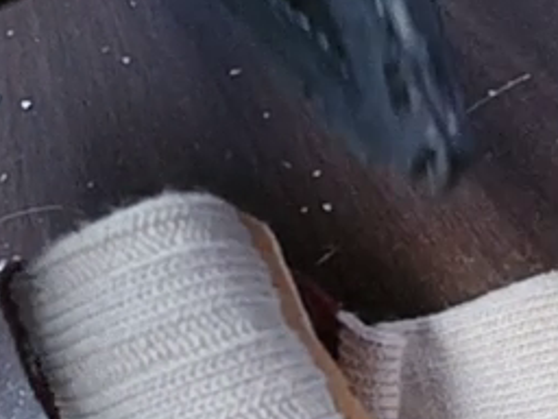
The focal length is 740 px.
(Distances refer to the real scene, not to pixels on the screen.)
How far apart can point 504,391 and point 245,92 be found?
0.10 m

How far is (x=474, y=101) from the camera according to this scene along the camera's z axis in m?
0.16

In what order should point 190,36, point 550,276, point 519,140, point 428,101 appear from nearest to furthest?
point 428,101 < point 550,276 < point 519,140 < point 190,36

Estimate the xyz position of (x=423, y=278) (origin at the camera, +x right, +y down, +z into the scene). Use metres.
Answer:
(0.028, 0.013, 0.141)

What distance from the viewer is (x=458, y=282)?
0.454 ft

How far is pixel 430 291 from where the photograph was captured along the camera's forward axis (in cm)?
13.9

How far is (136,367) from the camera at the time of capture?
8.3 centimetres

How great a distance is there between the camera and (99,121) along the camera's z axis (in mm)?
188

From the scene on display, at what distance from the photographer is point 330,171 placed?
0.525 feet

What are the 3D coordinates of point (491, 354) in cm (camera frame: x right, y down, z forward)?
(3.6, 2.4, 12.0)

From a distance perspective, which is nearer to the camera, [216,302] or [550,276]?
[216,302]

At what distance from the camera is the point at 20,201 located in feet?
0.59

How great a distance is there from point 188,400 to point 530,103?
0.11 m

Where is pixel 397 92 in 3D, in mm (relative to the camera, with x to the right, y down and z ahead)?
(14, -14, 86)

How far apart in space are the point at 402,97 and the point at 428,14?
12 mm

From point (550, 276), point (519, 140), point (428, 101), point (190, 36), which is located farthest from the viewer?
point (190, 36)

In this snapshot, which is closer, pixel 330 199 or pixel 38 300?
pixel 38 300

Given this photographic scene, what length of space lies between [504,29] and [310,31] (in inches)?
3.45

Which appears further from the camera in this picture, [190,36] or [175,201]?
[190,36]

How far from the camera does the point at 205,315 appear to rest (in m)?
0.09

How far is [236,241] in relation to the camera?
0.09 metres

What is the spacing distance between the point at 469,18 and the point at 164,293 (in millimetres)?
122

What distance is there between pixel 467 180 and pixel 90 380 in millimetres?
94
